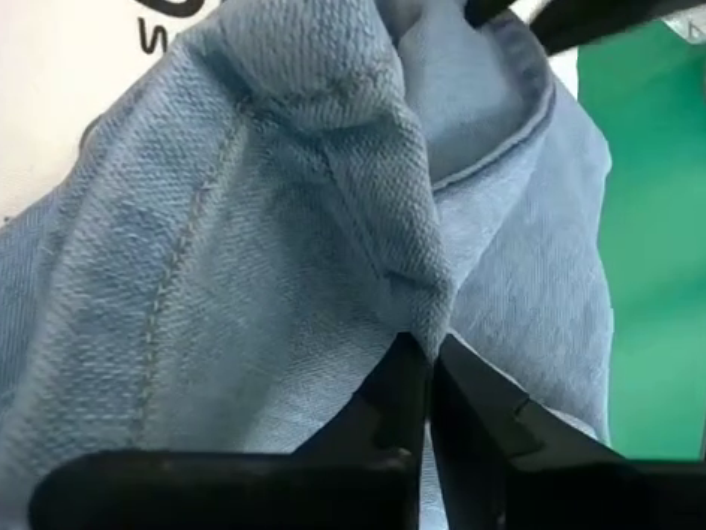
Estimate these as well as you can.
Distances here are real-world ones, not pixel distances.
As the crow flies, the point at column 159, row 102 to the point at column 578, row 342 is 6 in.
In camera coordinates, the point at column 599, row 72 has a depth of 12 in.
The z-distance from the camera to the point at column 159, row 102 is 4 in.
Looking at the point at column 648, row 274 and the point at column 578, row 342, what sits nearer the lens is the point at column 578, row 342.
Measured in 3D, the distance from the point at column 266, row 138 to the point at column 648, row 274 is 10 in.
The actual distance between the point at column 450, row 369 and the point at column 599, row 72 is close to 11 in.
